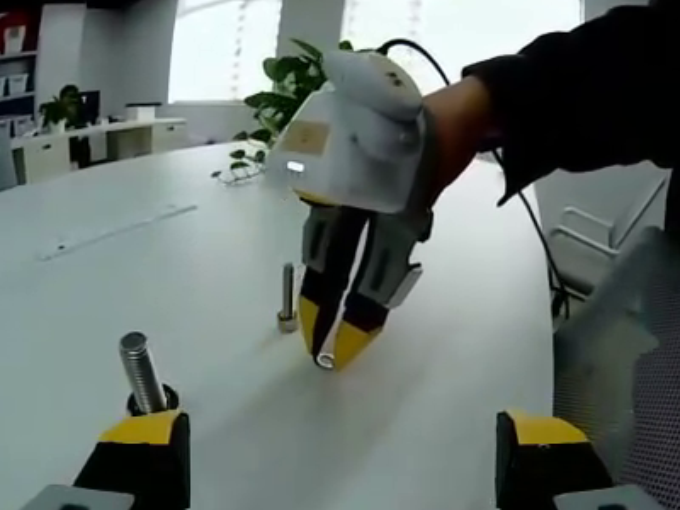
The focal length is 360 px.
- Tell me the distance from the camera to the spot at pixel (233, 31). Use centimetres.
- 302.0 cm.
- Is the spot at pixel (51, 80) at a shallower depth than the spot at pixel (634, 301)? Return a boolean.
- False
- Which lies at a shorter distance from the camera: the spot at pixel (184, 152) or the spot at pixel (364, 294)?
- The spot at pixel (364, 294).
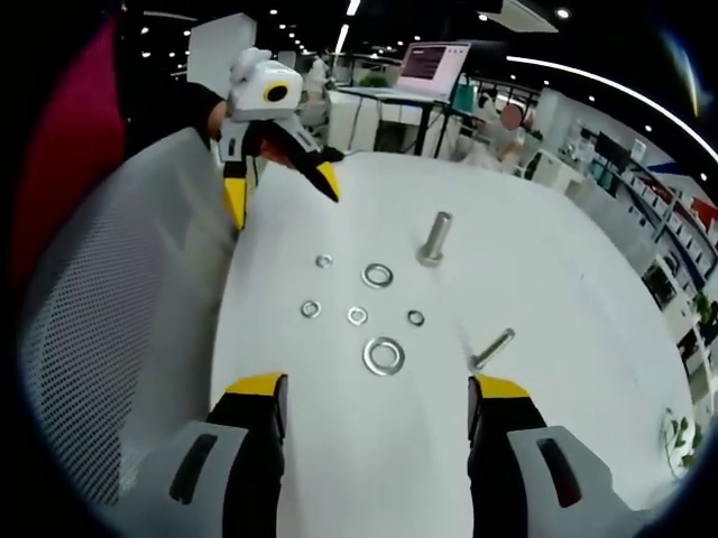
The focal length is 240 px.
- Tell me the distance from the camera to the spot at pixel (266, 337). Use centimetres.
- 19.1 cm.
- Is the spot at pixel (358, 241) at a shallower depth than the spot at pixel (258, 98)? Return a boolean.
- False
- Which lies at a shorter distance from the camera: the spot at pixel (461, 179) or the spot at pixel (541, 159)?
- The spot at pixel (461, 179).
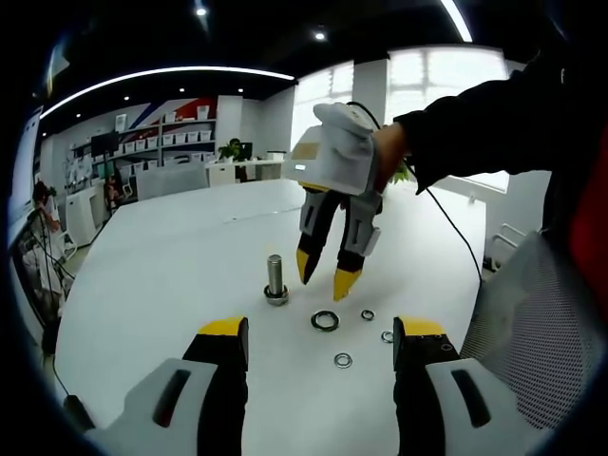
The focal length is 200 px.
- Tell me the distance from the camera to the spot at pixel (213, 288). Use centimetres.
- 26.7 cm.
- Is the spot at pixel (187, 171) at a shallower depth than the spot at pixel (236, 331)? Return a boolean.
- False
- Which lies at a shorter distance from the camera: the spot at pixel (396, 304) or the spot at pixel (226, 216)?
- The spot at pixel (396, 304).
